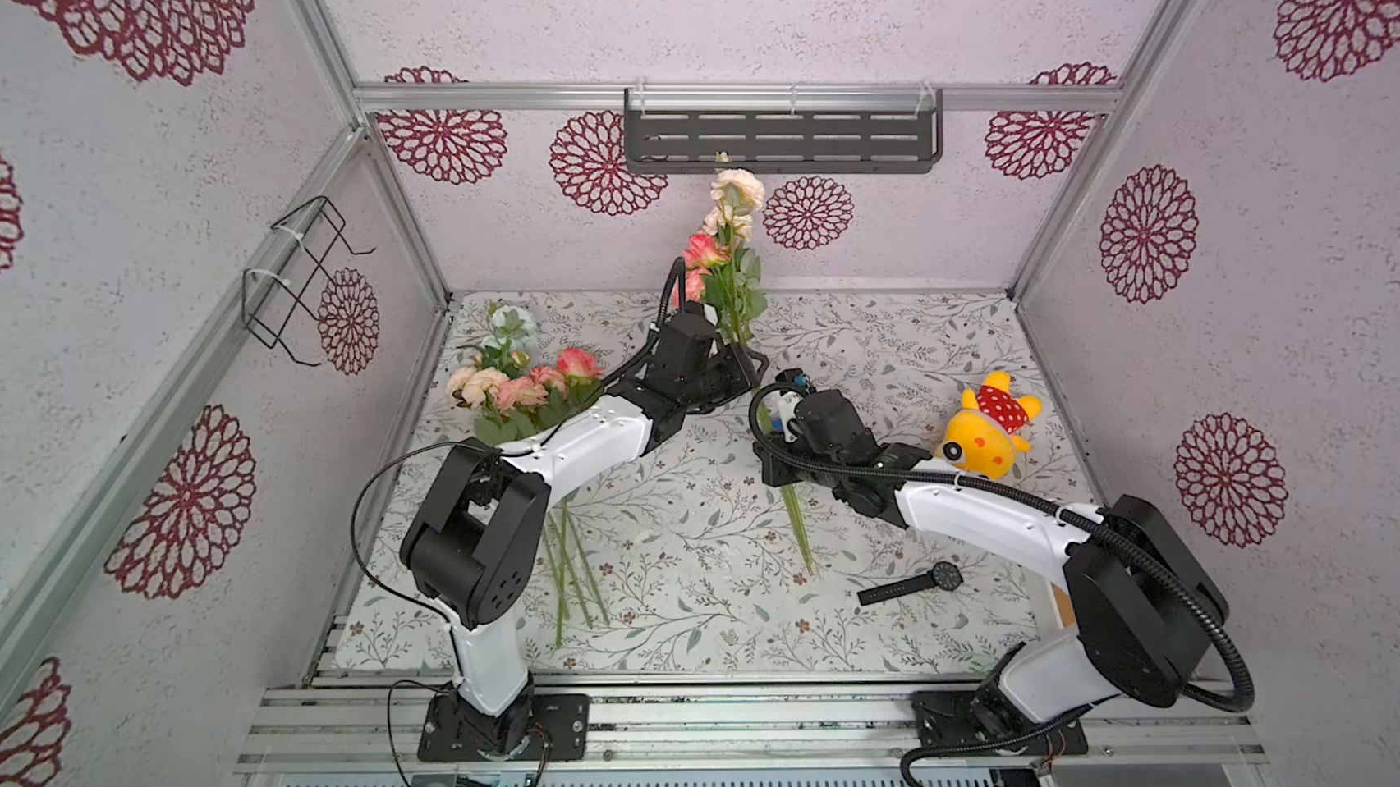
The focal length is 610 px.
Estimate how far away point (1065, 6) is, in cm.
86.7
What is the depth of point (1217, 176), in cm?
80.9
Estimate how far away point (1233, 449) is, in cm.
78.9
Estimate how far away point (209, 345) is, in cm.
66.9
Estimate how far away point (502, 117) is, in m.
0.98
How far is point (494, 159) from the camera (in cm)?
104.5
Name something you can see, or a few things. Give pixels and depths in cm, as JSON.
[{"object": "black wristwatch", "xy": [946, 575], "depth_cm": 87.3}]
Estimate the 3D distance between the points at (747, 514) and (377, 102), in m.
0.85
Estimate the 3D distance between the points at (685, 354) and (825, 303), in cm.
60.4
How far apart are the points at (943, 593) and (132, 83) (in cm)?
111.3
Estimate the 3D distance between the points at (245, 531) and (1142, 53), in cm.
137.8
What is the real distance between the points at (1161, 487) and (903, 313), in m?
0.50
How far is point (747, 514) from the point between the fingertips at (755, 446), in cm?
12.5
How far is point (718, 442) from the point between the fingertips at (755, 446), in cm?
14.9
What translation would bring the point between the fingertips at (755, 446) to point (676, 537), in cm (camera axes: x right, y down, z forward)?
-11.6, 14.2, 3.4
